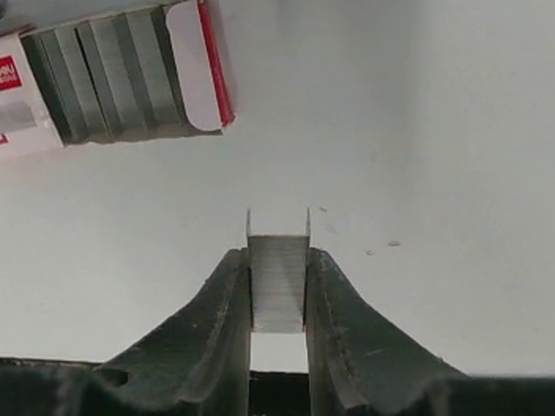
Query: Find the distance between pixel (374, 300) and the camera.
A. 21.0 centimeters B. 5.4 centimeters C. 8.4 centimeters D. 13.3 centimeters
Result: A.
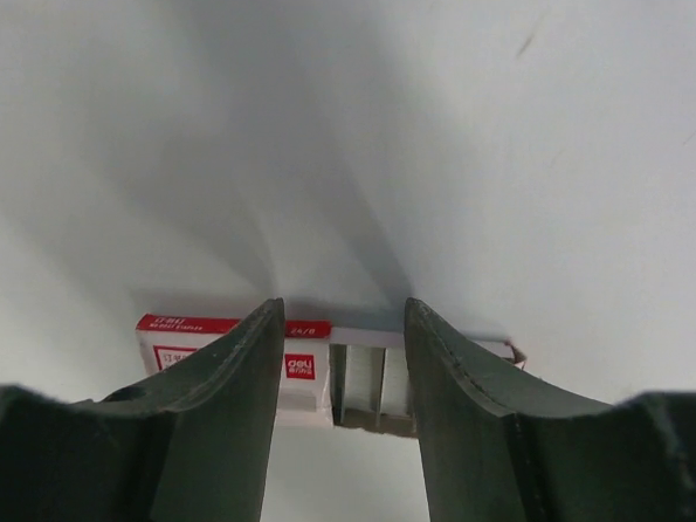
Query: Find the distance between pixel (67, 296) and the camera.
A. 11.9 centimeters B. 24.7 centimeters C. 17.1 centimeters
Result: C.
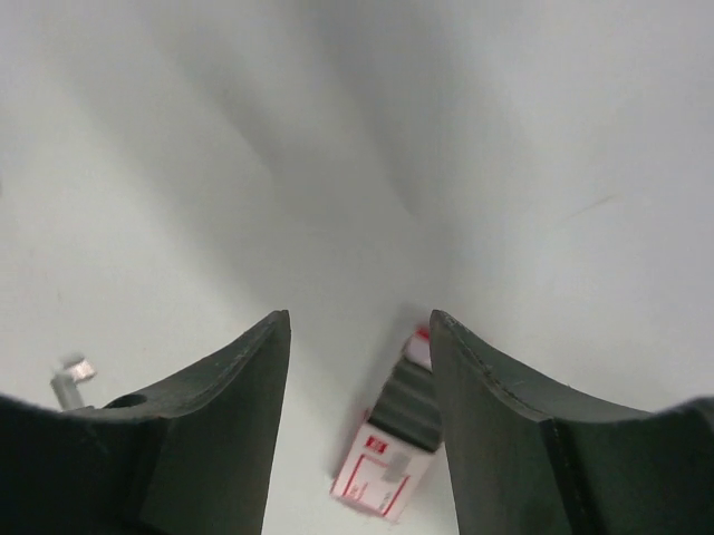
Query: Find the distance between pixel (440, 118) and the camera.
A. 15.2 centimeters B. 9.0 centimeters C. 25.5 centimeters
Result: A.
